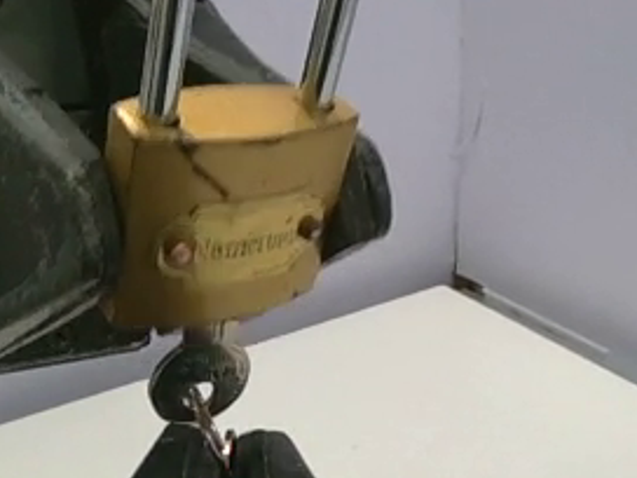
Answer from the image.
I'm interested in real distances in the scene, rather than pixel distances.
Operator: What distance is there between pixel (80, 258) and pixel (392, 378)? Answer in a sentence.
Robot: Taking depth into account, pixel (80, 258) and pixel (392, 378) are 70.0 cm apart.
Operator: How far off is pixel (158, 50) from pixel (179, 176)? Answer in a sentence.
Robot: The Euclidean distance from pixel (179, 176) to pixel (158, 50) measures 1.4 cm.
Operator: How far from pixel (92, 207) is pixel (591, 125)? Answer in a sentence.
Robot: The real-world distance between pixel (591, 125) and pixel (92, 207) is approximately 74.8 cm.
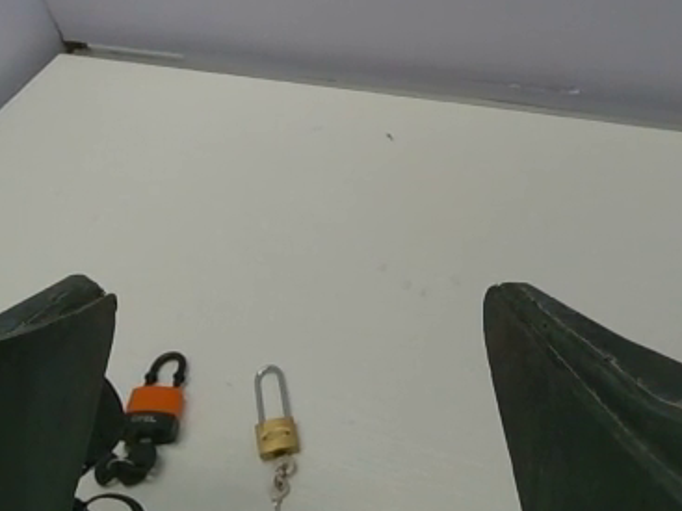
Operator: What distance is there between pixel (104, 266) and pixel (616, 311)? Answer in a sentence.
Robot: Taking depth into account, pixel (104, 266) and pixel (616, 311) are 46.3 cm apart.
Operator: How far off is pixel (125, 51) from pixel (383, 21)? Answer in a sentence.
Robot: The Euclidean distance from pixel (383, 21) to pixel (125, 51) measures 39.4 cm.
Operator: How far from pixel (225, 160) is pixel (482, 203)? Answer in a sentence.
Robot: The real-world distance between pixel (482, 203) and pixel (225, 160) is approximately 27.9 cm.
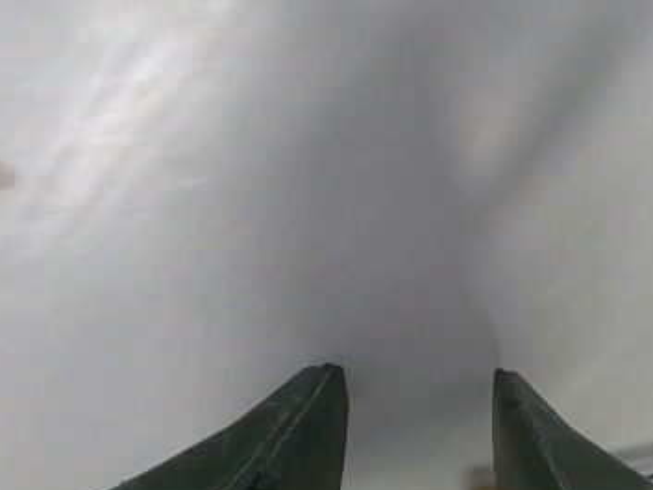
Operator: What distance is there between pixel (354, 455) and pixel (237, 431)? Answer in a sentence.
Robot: Taking depth into account, pixel (354, 455) and pixel (237, 431) are 5.8 cm apart.
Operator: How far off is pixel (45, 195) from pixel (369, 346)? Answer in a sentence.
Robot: The Euclidean distance from pixel (369, 346) to pixel (45, 195) measures 6.5 cm.
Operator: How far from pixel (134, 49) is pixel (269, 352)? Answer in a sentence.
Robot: The real-world distance between pixel (269, 352) and pixel (134, 49) is approximately 6.0 cm.
